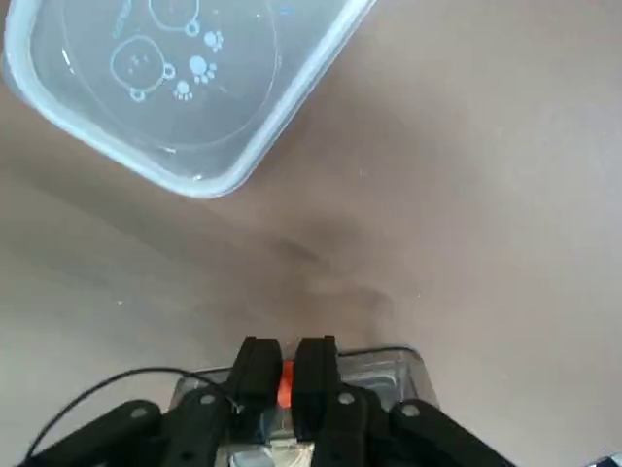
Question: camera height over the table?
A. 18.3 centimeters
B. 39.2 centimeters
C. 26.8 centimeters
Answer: A.

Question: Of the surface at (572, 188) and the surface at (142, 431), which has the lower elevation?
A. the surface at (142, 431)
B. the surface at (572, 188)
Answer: B.

